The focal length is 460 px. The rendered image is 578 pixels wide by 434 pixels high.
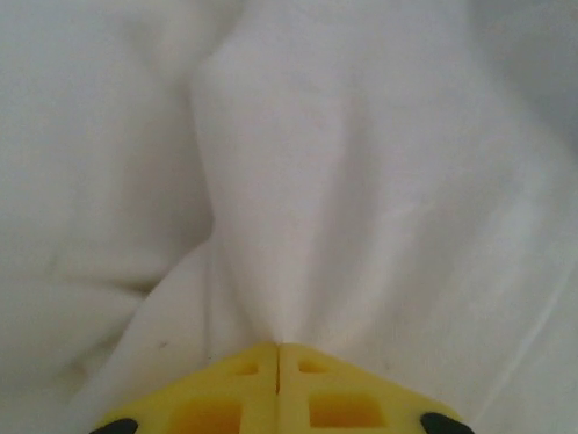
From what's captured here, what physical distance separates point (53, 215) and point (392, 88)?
13.5 cm

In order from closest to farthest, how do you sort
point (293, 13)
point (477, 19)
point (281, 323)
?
1. point (281, 323)
2. point (293, 13)
3. point (477, 19)

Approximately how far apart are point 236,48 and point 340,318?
9.1 centimetres

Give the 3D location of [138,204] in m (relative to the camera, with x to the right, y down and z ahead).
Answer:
(-0.051, -0.004, 0.153)

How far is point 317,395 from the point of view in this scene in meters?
0.073

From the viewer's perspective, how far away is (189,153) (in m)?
0.161

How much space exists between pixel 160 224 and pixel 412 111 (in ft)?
0.364

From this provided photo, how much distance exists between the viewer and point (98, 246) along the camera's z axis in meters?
0.144

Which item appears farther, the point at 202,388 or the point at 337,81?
the point at 337,81

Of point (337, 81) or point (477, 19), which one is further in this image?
point (477, 19)

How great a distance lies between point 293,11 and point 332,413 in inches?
5.41

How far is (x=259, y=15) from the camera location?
0.156 m

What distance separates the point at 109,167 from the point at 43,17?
0.165ft

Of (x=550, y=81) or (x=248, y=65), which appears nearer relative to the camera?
(x=248, y=65)

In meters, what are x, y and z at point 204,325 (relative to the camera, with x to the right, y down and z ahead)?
(-0.021, 0.026, 0.112)

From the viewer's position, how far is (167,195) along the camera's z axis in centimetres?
15.8

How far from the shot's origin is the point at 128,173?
0.497 feet

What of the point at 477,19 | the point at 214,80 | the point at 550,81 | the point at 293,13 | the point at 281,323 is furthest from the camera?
the point at 550,81

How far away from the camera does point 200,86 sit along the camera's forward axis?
0.138 m

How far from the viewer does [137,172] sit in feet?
0.502

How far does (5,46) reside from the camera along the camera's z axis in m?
0.131

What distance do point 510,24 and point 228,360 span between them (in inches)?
10.05

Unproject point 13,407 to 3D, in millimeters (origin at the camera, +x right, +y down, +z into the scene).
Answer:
(-82, 57, 134)
